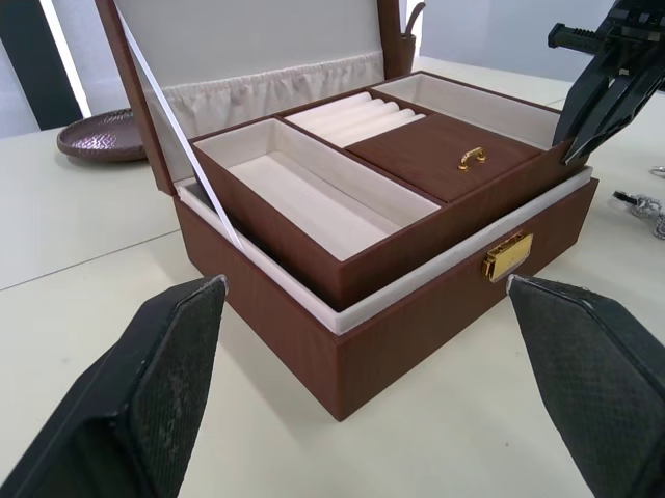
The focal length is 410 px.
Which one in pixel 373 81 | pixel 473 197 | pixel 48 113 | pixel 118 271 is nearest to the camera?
pixel 473 197

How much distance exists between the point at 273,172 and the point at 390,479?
0.650ft

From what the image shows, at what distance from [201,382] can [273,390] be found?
12.3 cm

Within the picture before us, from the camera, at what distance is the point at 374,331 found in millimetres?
167

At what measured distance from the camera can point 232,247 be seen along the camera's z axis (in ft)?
0.699

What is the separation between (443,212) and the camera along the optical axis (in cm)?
18.6

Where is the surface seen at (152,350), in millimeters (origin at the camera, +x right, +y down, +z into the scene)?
(-28, 16, 64)

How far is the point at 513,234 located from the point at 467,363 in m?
0.071

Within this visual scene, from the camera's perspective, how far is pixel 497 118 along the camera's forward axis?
302mm

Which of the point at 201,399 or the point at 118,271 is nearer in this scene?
the point at 201,399

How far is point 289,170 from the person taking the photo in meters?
0.285

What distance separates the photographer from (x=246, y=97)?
11.61 inches

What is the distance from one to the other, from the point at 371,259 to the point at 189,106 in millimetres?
179

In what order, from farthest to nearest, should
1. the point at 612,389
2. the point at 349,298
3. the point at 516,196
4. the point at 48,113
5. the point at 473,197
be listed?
the point at 48,113 → the point at 516,196 → the point at 473,197 → the point at 349,298 → the point at 612,389

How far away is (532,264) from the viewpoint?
25.3 centimetres

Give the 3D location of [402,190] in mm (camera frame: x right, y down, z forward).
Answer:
(39, -31, 225)

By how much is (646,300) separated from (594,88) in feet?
0.423

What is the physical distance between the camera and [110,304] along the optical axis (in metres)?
0.257

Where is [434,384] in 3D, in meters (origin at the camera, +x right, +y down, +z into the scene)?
(0.050, 0.067, 0.199)

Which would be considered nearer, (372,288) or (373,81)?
(372,288)

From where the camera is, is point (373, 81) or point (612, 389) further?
point (373, 81)

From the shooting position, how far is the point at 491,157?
0.820 ft

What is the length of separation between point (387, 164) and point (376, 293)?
0.108m
